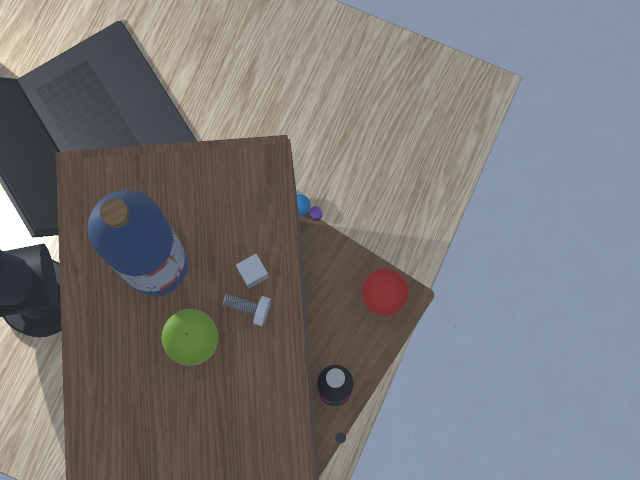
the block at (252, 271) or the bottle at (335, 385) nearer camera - The block.
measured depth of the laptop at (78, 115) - 2.16 meters.
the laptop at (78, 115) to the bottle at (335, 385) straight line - 0.74 meters.
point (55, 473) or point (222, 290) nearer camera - Point (222, 290).
